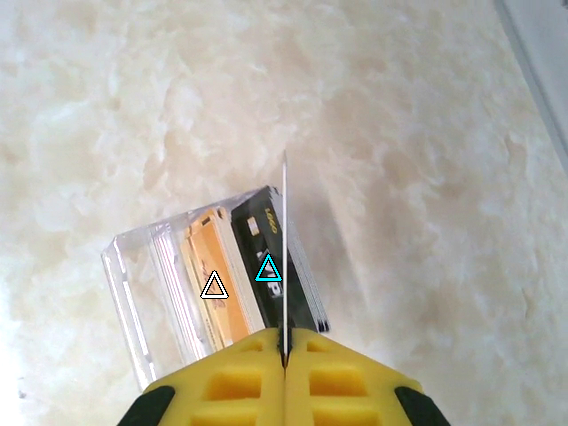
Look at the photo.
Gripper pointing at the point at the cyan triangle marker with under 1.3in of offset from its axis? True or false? false
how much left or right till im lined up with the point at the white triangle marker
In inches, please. left by 1.7in
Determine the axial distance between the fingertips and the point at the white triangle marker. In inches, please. about 4.4in
